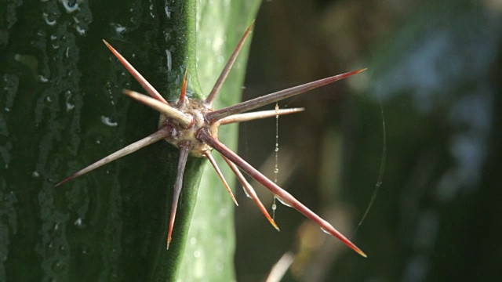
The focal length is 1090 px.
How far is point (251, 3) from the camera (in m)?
0.156
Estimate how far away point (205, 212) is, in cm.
14.7
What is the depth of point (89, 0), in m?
0.121
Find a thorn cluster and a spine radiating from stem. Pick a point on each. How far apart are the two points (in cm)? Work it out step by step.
Thorn cluster: pixel (204, 138), depth ~ 11.8 cm
Spine radiating from stem: pixel (274, 188), depth ~ 11.4 cm
Offset across the image ~ 0.9 cm
Depth offset = 11.8 - 11.4 = 0.4 cm
Distance = sqrt(offset across the image**2 + depth offset**2) = sqrt(0.9**2 + 0.4**2) = 1.0 cm
